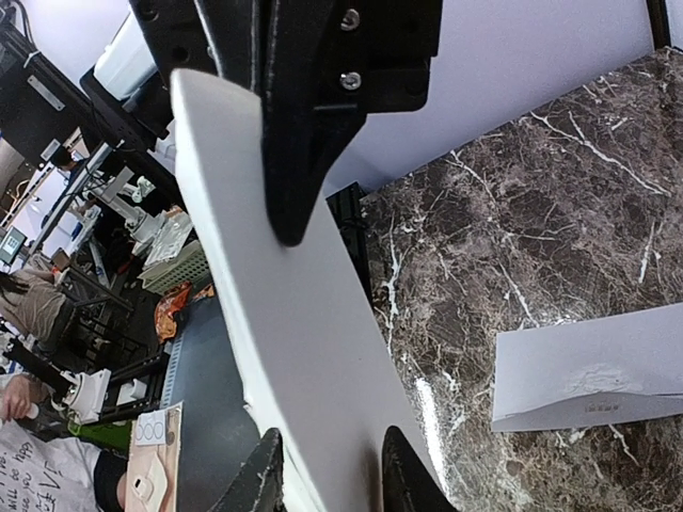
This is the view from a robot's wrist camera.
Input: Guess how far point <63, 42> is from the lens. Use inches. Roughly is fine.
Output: ~17 inches
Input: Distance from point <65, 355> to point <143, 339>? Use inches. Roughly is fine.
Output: ~27 inches
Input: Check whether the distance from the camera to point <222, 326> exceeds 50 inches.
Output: no
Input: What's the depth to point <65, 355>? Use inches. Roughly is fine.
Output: ~83 inches
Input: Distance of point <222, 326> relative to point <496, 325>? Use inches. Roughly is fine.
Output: ~20 inches
